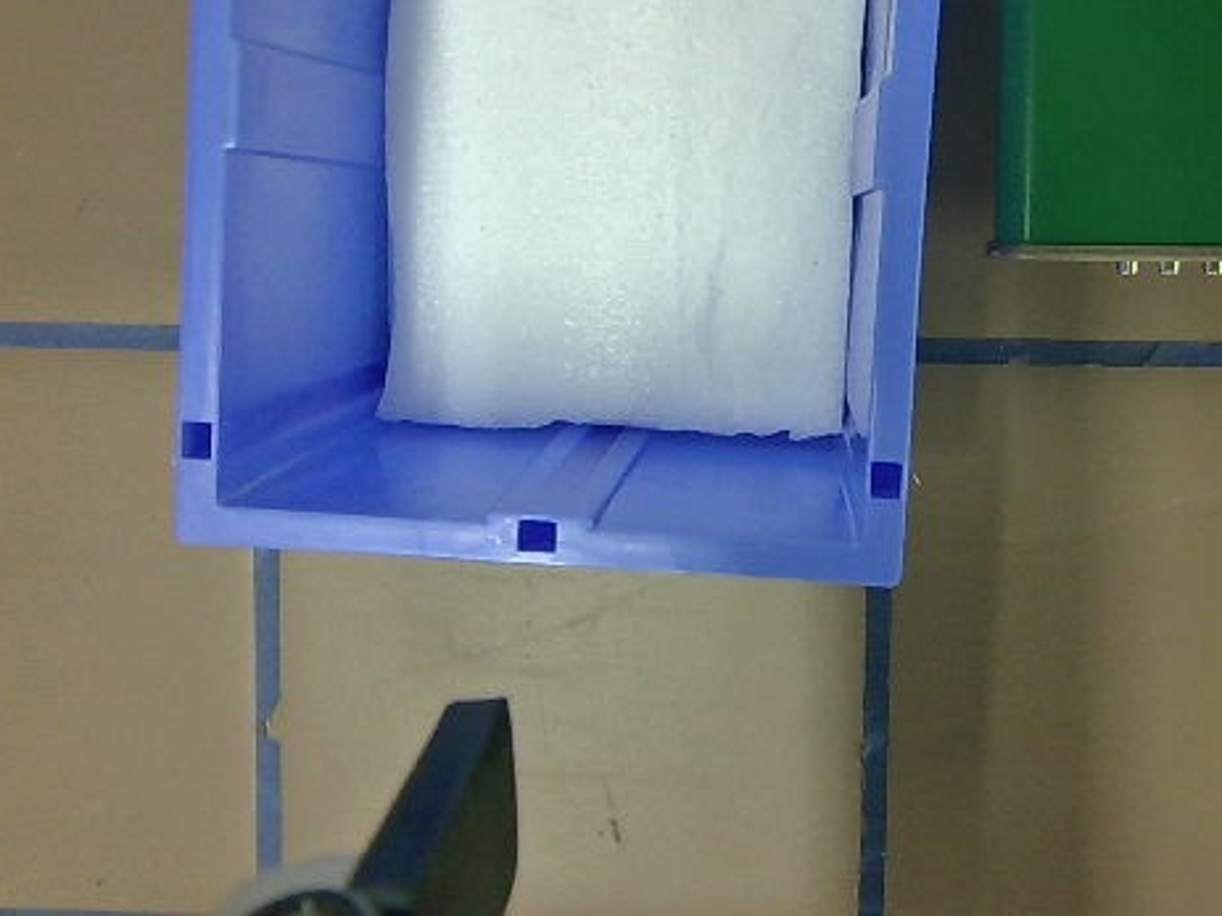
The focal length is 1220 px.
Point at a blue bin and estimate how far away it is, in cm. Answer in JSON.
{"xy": [291, 465], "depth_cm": 37.5}
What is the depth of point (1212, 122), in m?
0.395
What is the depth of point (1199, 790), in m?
0.484
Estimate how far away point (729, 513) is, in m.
0.361
